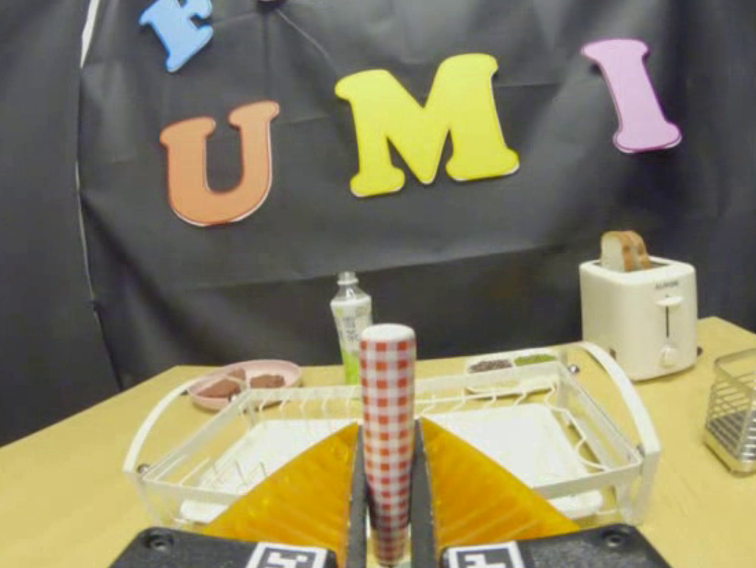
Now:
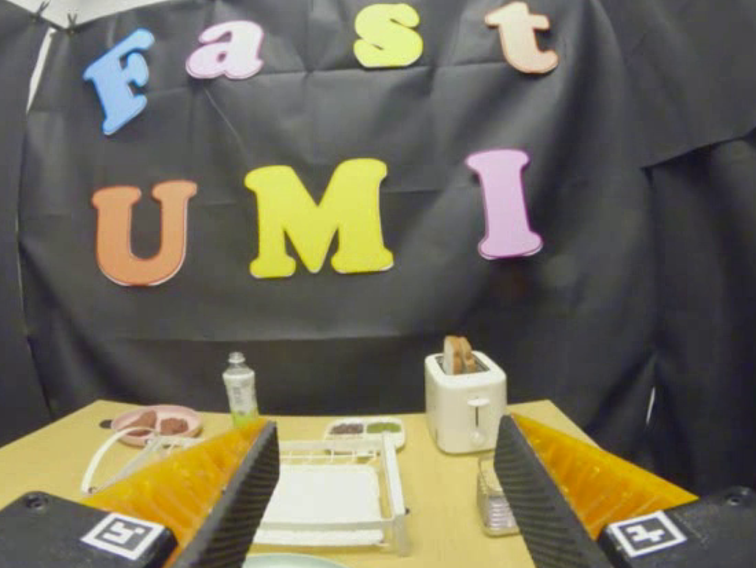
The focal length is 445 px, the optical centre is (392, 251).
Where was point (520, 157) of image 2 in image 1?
[638, 46]
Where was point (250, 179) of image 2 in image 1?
[342, 87]
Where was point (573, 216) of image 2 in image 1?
[702, 112]
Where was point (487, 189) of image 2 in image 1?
[611, 78]
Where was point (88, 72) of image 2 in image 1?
[144, 16]
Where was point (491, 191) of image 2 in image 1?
[616, 81]
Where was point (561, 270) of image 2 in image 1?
[699, 169]
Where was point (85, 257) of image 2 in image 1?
[156, 201]
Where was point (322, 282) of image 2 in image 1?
[436, 195]
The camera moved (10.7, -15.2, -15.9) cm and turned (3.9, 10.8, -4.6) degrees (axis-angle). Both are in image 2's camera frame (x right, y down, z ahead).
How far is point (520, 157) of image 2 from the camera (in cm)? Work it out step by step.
Match in image 1: (638, 46)
Lens distortion: too large to triangulate
Depth ≈ 107.2 cm
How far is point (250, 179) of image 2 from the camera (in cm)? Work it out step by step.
Match in image 1: (342, 87)
Lens distortion: too large to triangulate
Depth ≈ 106.5 cm
